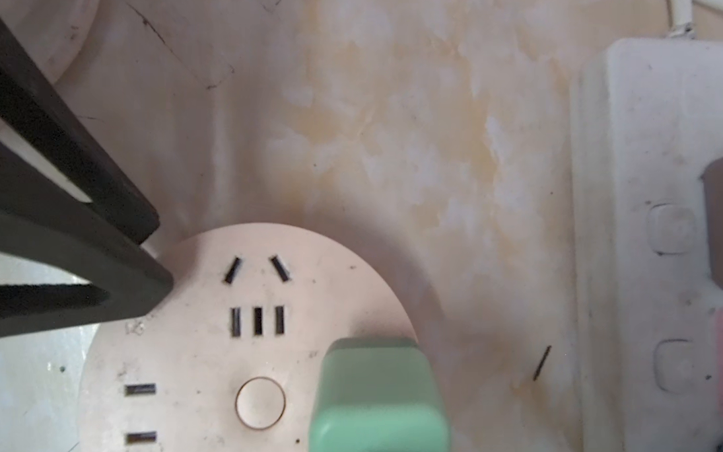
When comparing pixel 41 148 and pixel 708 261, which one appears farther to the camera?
pixel 708 261

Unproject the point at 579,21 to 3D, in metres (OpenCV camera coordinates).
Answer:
(0.087, -0.076, 0.179)

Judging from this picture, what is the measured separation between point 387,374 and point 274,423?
5.4cm

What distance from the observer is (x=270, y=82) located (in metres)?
0.167

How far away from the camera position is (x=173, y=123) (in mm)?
164

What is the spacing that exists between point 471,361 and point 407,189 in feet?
0.213

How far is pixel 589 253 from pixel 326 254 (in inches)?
3.76

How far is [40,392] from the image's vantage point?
0.152m

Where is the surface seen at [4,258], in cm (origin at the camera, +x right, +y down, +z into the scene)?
(-12.0, 1.1, 15.6)

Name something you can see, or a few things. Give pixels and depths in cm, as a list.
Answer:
- mint green plug [382, 425]: 7.7 cm
- round pink socket disc [175, 425]: 12.6 cm
- white power strip [628, 151]: 14.3 cm

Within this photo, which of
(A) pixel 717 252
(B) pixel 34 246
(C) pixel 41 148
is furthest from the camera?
(A) pixel 717 252

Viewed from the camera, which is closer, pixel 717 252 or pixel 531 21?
pixel 717 252

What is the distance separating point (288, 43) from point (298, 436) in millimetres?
127

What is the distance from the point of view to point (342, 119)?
168 millimetres

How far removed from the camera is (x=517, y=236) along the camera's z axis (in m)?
0.168

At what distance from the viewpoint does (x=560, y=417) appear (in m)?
0.162

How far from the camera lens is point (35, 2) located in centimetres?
16.5

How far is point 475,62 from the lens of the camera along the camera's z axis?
6.84 inches
